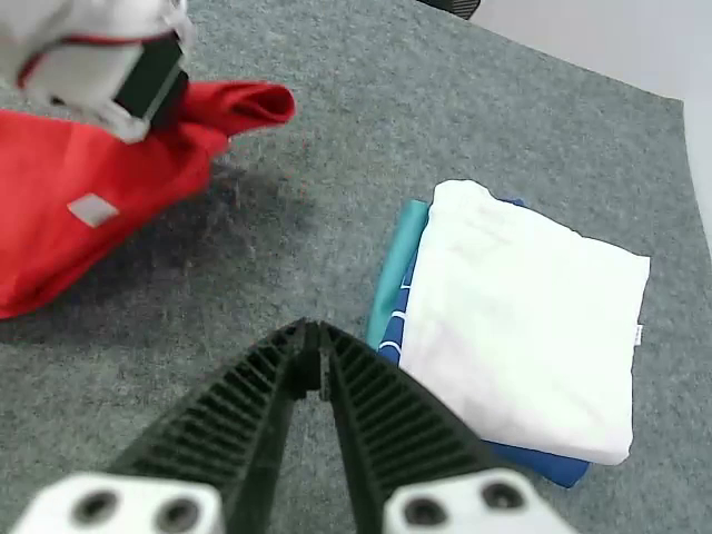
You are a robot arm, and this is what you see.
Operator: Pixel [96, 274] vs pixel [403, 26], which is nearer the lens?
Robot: pixel [96, 274]
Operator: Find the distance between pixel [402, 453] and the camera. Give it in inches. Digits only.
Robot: 3.5
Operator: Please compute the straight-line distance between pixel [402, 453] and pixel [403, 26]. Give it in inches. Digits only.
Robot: 18.9
